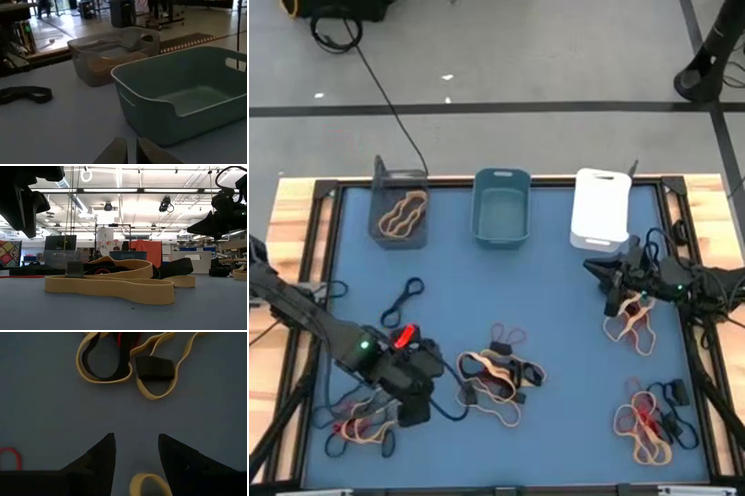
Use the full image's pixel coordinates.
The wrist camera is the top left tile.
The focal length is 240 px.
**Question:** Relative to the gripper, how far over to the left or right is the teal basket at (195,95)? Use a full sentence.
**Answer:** The left/right gap between the gripper fingers and the teal basket at (195,95) measures 13.9 centimetres to the right.

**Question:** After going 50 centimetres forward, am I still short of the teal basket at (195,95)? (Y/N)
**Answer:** N

